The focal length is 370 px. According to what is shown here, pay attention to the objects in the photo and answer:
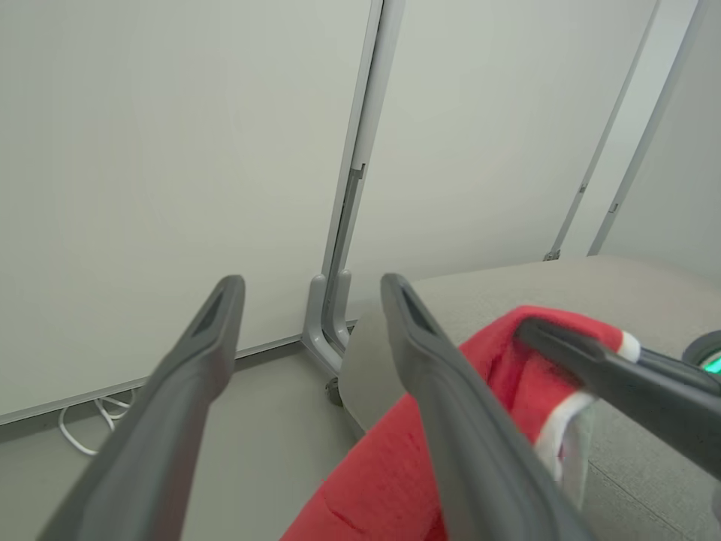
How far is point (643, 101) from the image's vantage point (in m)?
1.247

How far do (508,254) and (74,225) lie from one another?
4.167ft

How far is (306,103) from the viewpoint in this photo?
63.8 cm

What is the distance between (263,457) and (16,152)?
61.7 centimetres

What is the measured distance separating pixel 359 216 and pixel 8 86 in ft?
2.096

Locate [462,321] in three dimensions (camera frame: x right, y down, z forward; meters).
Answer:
(0.148, 0.075, 0.553)

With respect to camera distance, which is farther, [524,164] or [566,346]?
[524,164]

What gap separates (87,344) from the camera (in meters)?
0.570

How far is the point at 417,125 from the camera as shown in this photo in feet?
2.702

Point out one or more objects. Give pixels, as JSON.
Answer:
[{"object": "red cloth", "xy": [399, 481]}]

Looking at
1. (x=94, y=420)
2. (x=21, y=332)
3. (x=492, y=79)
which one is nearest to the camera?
(x=21, y=332)

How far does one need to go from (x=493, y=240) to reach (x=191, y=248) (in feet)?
3.168

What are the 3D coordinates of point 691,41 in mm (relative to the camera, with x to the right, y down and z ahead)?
(1005, -695, 1124)

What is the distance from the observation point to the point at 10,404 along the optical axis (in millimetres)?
526

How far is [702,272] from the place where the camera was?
1183 millimetres

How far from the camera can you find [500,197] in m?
1.151

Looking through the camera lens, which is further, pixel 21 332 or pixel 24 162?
pixel 21 332

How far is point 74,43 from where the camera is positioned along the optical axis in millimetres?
400
